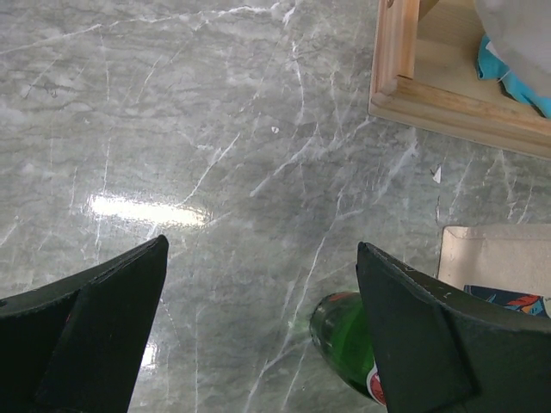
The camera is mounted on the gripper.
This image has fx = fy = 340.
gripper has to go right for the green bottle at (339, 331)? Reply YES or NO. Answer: YES.
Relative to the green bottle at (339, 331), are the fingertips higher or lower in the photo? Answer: Higher.
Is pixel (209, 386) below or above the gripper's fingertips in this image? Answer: Below.
